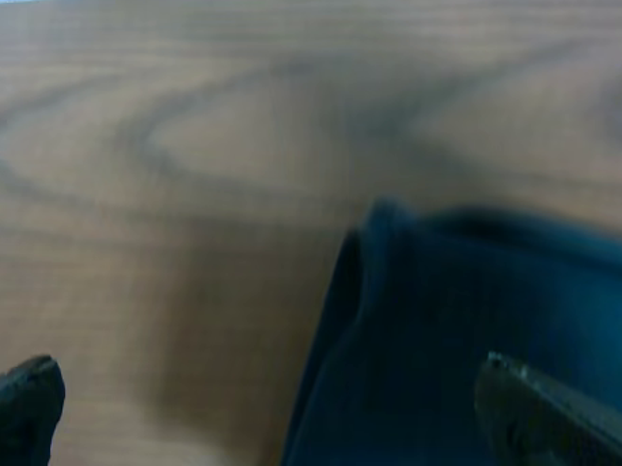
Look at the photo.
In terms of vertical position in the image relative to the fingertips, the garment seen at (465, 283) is further up.
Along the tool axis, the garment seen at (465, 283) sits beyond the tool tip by 6.4 cm.
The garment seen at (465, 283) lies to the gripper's right.
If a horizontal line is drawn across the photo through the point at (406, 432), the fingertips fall above it.
